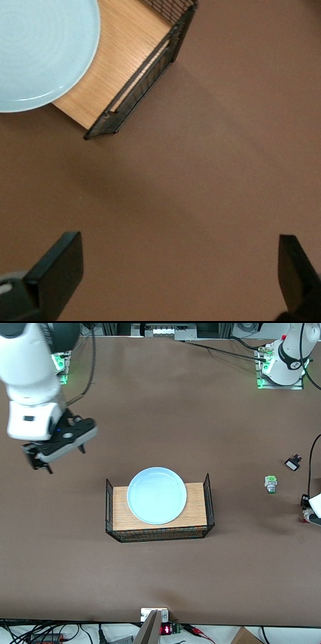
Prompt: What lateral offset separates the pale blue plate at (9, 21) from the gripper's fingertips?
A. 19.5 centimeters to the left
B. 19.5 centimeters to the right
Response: A

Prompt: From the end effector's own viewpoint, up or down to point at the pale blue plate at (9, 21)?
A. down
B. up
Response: B

